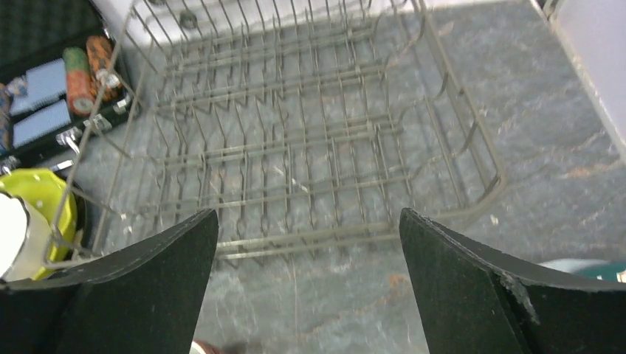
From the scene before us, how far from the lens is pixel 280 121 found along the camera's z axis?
0.455m

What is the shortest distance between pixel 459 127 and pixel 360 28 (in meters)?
0.243

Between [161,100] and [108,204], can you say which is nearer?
[108,204]

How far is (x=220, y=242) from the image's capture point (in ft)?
1.240

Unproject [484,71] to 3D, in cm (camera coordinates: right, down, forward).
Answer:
(24.2, -15.0, 44.3)

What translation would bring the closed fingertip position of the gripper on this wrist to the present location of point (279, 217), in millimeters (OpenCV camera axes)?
(-37, 31, 231)

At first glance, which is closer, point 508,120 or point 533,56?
point 508,120

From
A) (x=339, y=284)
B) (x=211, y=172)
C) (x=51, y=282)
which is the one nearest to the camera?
(x=51, y=282)

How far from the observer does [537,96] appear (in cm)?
40.9

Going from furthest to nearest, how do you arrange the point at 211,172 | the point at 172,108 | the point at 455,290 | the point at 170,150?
the point at 172,108 → the point at 170,150 → the point at 211,172 → the point at 455,290

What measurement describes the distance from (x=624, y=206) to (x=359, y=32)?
1.350 ft

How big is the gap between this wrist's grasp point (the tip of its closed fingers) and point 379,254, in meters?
0.217

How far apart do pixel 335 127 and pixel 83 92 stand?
0.402 m

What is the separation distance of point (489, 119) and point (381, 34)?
22.2 centimetres

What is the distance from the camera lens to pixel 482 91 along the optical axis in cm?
42.7

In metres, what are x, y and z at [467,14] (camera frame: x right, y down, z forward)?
(0.249, -0.262, 0.505)

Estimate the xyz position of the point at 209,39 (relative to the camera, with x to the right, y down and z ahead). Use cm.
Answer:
(-18.5, -25.2, 57.6)

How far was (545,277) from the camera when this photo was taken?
6.8 cm

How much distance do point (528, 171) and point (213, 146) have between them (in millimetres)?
400

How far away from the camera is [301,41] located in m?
0.532

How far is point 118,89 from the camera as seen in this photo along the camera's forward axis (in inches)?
20.17

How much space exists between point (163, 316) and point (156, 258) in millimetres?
19

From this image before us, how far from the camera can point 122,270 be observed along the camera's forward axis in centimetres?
7.8

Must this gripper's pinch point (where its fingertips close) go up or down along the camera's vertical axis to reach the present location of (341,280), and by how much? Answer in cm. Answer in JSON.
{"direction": "down", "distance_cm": 9.1}

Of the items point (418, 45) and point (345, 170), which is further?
point (418, 45)

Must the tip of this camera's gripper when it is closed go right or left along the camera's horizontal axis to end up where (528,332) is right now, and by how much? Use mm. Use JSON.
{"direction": "right", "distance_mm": 44}

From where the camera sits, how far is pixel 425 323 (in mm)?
116
